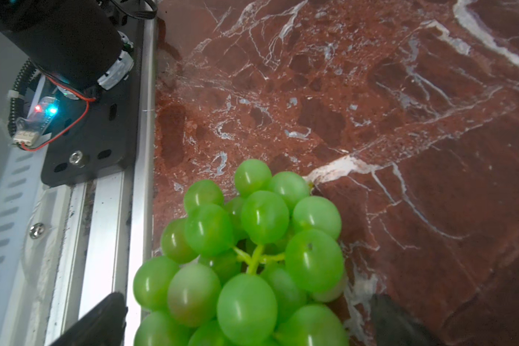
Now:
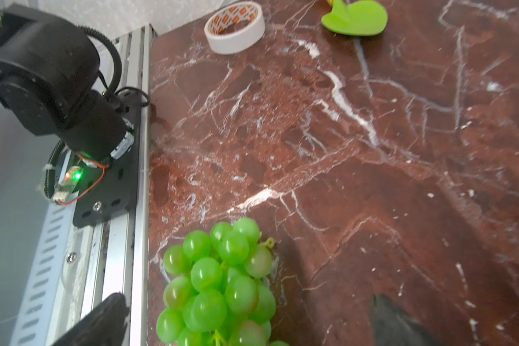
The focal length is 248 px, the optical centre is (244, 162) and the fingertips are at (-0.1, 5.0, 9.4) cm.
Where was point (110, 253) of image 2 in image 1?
[94, 229]
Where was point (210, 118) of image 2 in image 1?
[248, 41]
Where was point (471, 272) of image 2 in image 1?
out of view
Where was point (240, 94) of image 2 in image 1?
[295, 8]
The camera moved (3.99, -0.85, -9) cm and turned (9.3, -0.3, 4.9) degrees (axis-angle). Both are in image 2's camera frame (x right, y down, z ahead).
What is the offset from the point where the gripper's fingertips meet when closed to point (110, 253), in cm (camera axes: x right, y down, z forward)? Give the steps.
In image 1: (94, 229)
Lens distortion: small, but non-square pixels can throw off triangulation
Estimated depth: about 24.3 cm
Right of the camera: about -13.2 cm
Down from the camera: about 8.3 cm
Offset = (right, down, depth) - fingertips = (-13.2, 8.3, 24.3) - (-0.1, 5.0, 9.4) = (-13.1, 3.3, 14.9) cm
If I closed now, would that point be between the fingertips? no
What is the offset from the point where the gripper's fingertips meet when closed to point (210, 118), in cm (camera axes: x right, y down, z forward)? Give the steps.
In image 1: (248, 41)
Lens distortion: small
Without the rotation = (248, 41) rotated by (-9.3, 0.3, -4.9) degrees = (241, 88)
Shift in x = 241 - 210 = 31 px
Pixels from centre = 241 - 244 = -3 px
Depth = (focal length * move right - pixels from centre * move ahead) / shift = (248 * 3.99 - (-3) * (-9)) / 31 = (989.52 - 27) / 31 = 962.52 / 31 = 31.0 cm
Right of the camera: about -4.2 cm
Down from the camera: about -5.2 cm
Offset = (right, down, depth) - fingertips = (-4.2, -5.2, 31.0) - (-0.1, 5.0, 9.4) = (-4.1, -10.2, 21.6) cm
If I closed now, would that point be between the fingertips? no
